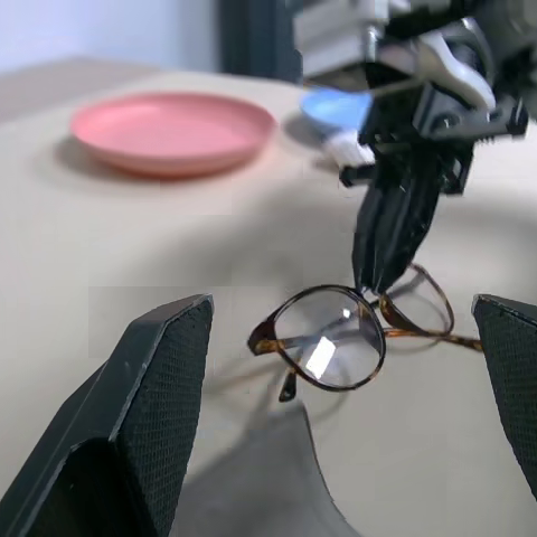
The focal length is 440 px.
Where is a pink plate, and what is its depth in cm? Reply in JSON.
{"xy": [203, 134], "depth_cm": 45.0}
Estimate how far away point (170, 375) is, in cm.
7.6
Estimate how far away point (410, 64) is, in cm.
17.4
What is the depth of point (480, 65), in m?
0.194
